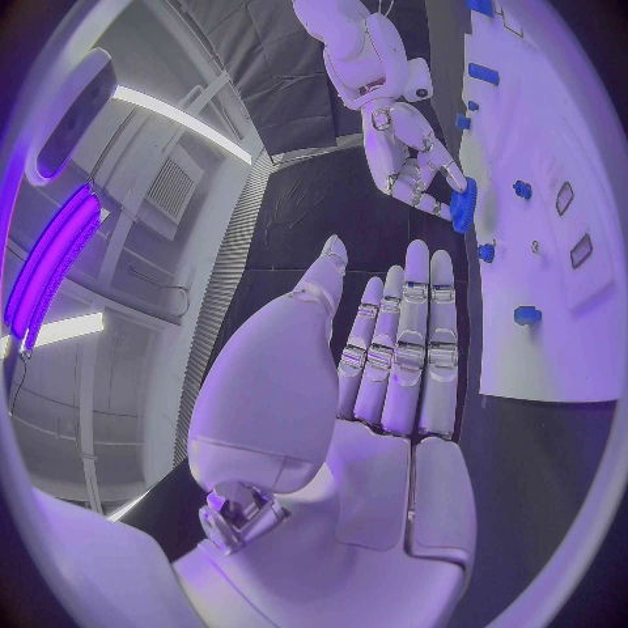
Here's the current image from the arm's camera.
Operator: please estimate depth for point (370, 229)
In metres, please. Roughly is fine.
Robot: 0.80 metres
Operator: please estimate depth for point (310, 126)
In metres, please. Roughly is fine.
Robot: 1.01 metres
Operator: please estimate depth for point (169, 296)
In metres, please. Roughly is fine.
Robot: 1.49 metres
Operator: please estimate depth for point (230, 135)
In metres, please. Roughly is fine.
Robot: 1.80 metres
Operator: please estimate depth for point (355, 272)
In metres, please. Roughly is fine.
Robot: 0.79 metres
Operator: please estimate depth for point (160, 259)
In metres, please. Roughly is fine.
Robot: 1.36 metres
